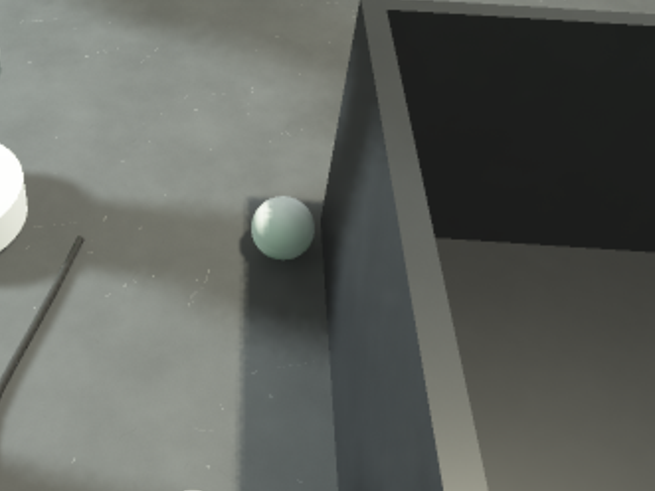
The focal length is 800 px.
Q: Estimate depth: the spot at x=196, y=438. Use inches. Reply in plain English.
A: The range from the camera to the spot at x=196, y=438 is 16.7 inches.
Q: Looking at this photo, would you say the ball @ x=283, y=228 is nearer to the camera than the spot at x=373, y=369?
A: Nope.
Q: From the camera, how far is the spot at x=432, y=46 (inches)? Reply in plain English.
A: The spot at x=432, y=46 appears at a camera distance of 17.1 inches.
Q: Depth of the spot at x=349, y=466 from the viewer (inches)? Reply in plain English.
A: The spot at x=349, y=466 is at a depth of 15.3 inches.
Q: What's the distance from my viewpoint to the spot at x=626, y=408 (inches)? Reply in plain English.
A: In this image, the depth of the spot at x=626, y=408 is roughly 18.7 inches.
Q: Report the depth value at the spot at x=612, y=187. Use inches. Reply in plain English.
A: In camera coordinates, the spot at x=612, y=187 has a depth of 20.4 inches.
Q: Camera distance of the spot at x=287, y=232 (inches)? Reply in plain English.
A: The spot at x=287, y=232 is at a depth of 19.2 inches.
